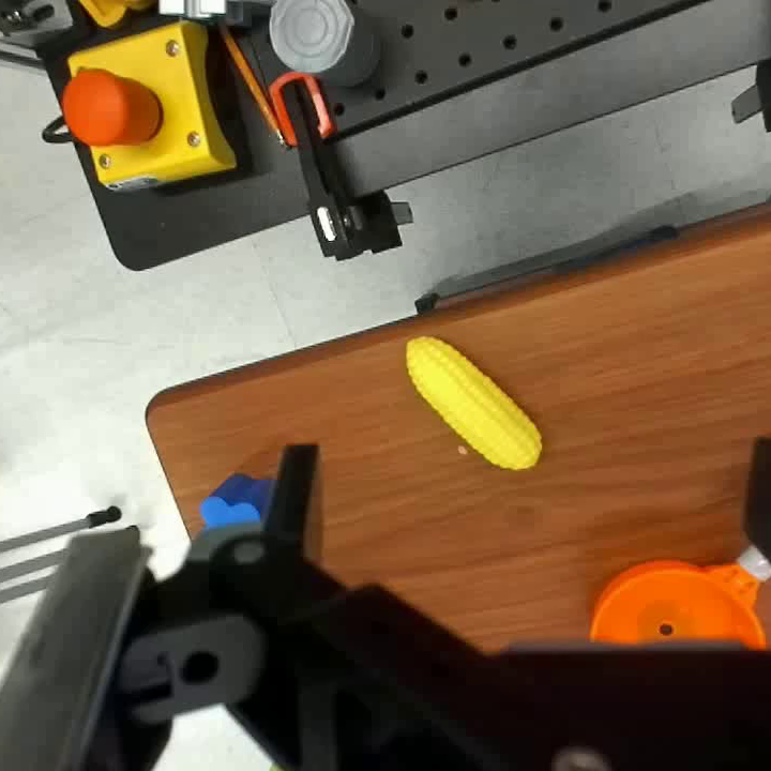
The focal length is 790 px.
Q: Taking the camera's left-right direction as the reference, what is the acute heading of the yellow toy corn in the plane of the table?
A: 43°.
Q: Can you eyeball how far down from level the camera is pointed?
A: 70°.
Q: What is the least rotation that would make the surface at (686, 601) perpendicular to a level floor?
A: 83°.
